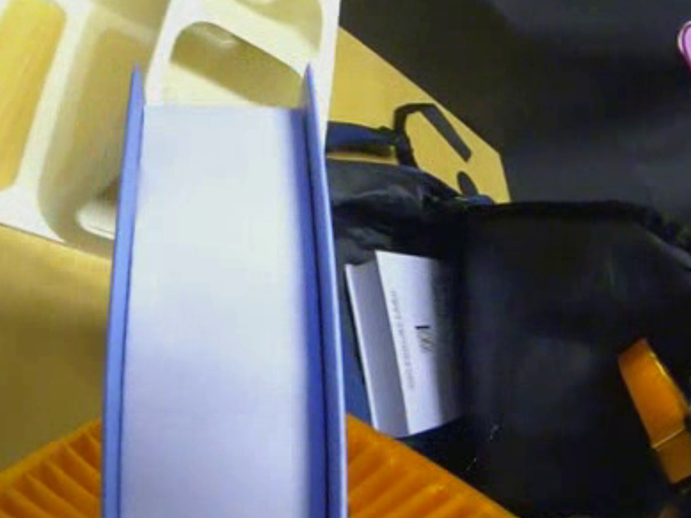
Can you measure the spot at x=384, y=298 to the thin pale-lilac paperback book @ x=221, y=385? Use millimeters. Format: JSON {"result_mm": 356}
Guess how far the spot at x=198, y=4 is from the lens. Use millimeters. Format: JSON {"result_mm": 239}
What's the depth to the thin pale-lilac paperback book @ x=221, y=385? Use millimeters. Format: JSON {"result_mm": 103}
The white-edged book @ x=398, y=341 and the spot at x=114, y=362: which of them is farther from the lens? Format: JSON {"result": "white-edged book @ x=398, y=341"}
